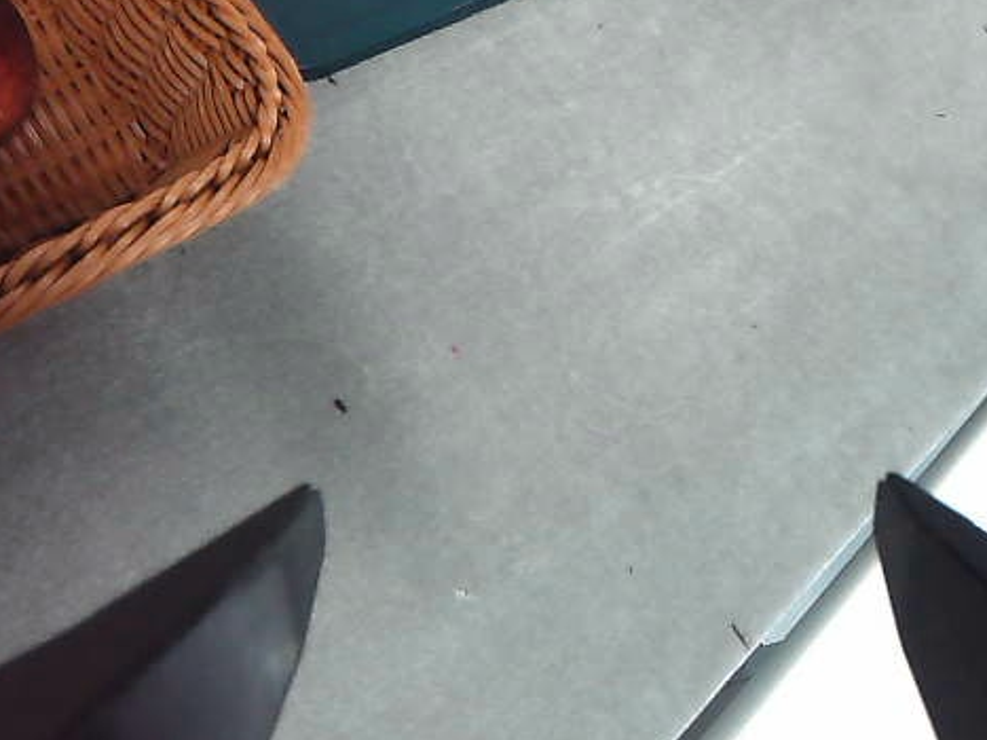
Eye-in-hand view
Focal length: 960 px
Before approaching the basket seen at column 172, row 117, the arm must first move 5.4 inches to the left and 0.5 inches up.
The range from the camera to the basket seen at column 172, row 117 is 11.9 inches.
